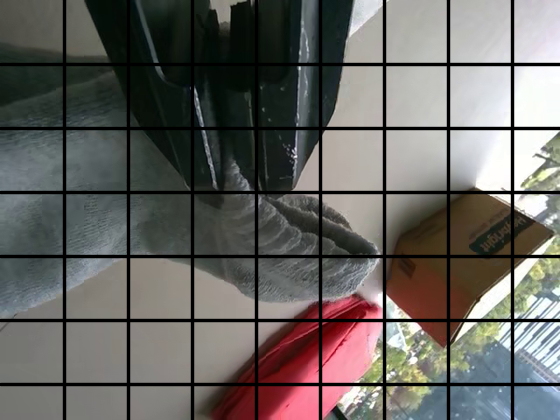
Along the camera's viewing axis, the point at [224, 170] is 0.076 metres out.
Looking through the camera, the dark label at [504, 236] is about 0.348 metres away.
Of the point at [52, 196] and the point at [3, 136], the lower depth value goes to the point at [3, 136].
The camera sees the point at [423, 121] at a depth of 0.261 metres.
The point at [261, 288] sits 0.090 metres from the camera.
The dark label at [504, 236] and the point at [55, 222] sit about 0.389 metres from each other.
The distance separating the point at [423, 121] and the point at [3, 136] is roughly 0.260 metres.
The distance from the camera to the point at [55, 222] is 0.097 metres.
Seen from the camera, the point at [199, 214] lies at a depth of 0.101 metres.
